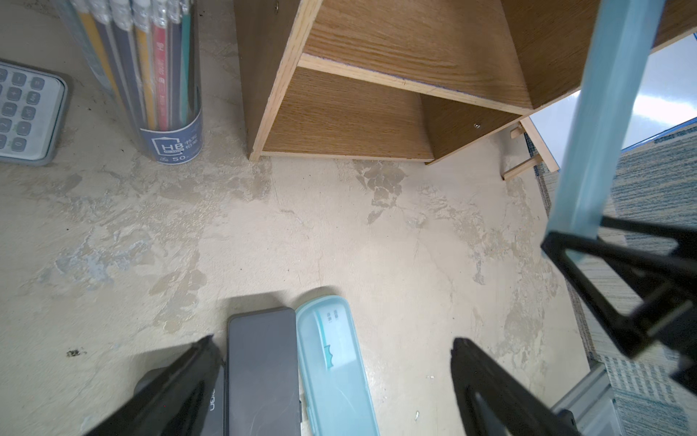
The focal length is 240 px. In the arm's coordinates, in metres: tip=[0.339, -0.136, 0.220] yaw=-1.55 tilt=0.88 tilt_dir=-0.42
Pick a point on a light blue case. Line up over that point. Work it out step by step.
Light blue case: at (335, 382)
Where the gripper would land: (257, 314)
Gap right in the picture ≈ 0.093 m
Gap up in the picture ≈ -0.071 m
Picture right, in the arm's axes = (cos(yaw), sin(yaw)) = (cos(-1.55), sin(-1.55)) = (0.021, -1.000)
Picture up, in the arm's axes = (-sin(yaw), cos(yaw)) = (1.000, 0.021)
Move = gap right * picture right + gap up * picture up = 0.093 * (0.021, -1.000) + (-0.071) * (1.000, 0.021) = (-0.069, -0.094) m
Target = tip + move = (0.339, -0.136) + (-0.069, -0.094) = (0.270, -0.230) m
Length of the move = sqrt((-0.069)^2 + (-0.094)^2) = 0.117 m
Lined up to begin with (within 0.02 m)? 0.117 >= 0.02, so no
